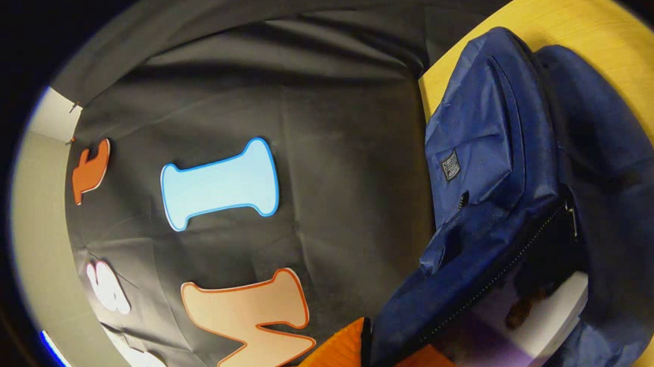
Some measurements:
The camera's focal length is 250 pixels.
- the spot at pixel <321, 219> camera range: 49.5 cm
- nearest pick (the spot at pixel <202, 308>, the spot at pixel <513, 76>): the spot at pixel <513, 76>
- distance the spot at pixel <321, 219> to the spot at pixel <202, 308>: 39.8 cm
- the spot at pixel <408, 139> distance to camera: 50.7 cm
